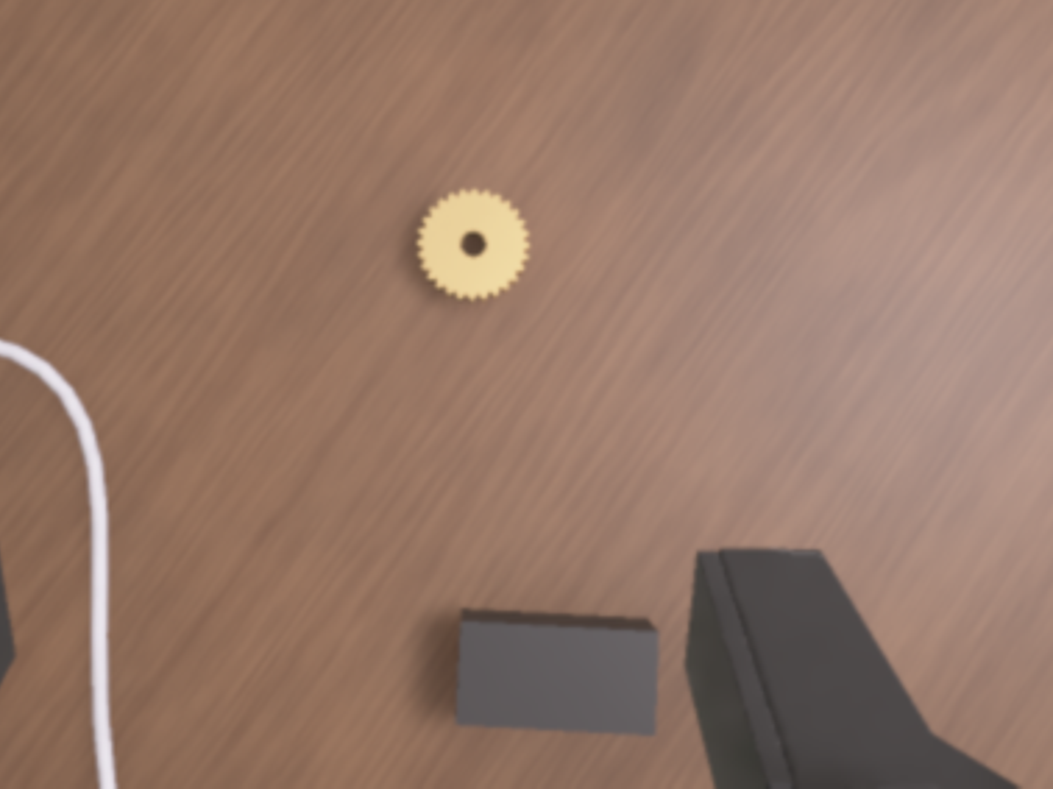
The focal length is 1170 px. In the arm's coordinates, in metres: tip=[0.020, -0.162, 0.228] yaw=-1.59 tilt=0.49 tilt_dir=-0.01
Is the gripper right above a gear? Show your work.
Gear: at (463, 224)
Going straight down, the gripper lands at: (429, 462)
Gap right in the image ≈ 0.010 m
Gap up in the image ≈ 0.071 m
Image right, in the arm's axes = (cos(yaw), sin(yaw)) = (cos(-1.59), sin(-1.59)) = (-0.019, -1.000)
Image up, in the arm's axes = (-sin(yaw), cos(yaw)) = (1.000, -0.019)
Move = gap right × image right + gap up × image up = 0.010 × (-0.019, -1.000) + 0.071 × (1.000, -0.019) = (0.071, -0.011) m
Goal = tip + move = (0.020, -0.162) + (0.071, -0.011) = (0.091, -0.173) m
Distance to move = √(0.071² + (-0.011)²) = 0.072 m
Lined up (within 0.02 m)? 0.072 ≥ 0.02, so no
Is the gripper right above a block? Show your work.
Block: at (558, 673)
Going straight down, the gripper lands at: (429, 462)
Gap right in the image ≈ 0.038 m
Gap up in the image ≈ -0.056 m
Image right, in the arm's axes = (cos(yaw), sin(yaw)) = (cos(-1.59), sin(-1.59)) = (-0.019, -1.000)
Image up, in the arm's axes = (-sin(yaw), cos(yaw)) = (1.000, -0.019)
Move = gap right × image right + gap up × image up = 0.038 × (-0.019, -1.000) + (-0.056) × (1.000, -0.019) = (-0.057, -0.037) m
Goal = tip + move = (0.020, -0.162) + (-0.057, -0.037) = (-0.037, -0.199) m
Distance to move = √((-0.057)² + (-0.037)²) = 0.068 m
Lined up (within 0.02 m)? 0.068 ≥ 0.02, so no
